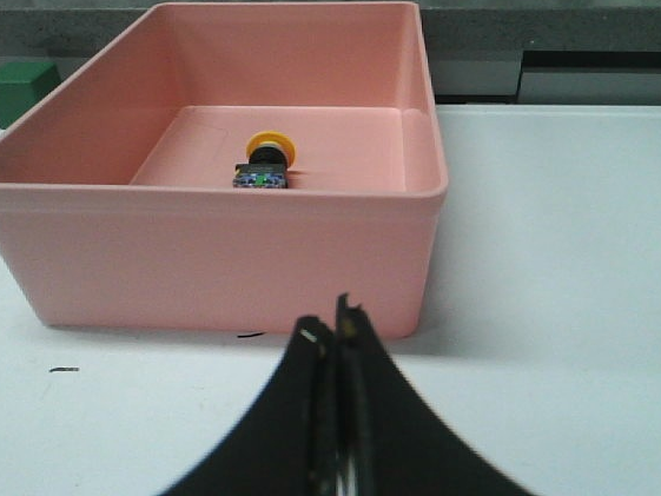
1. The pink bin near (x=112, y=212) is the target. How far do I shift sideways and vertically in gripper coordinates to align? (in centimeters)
10.5 cm to the left, 3.4 cm down
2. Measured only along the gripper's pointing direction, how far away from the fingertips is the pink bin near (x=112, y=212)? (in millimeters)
around 162 mm
